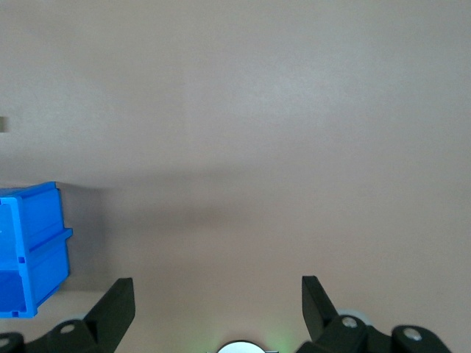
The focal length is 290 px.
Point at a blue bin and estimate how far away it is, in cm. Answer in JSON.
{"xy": [33, 233], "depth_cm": 57.4}
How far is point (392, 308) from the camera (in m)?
0.696
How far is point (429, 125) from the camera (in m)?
0.615
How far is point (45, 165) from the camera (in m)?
0.666
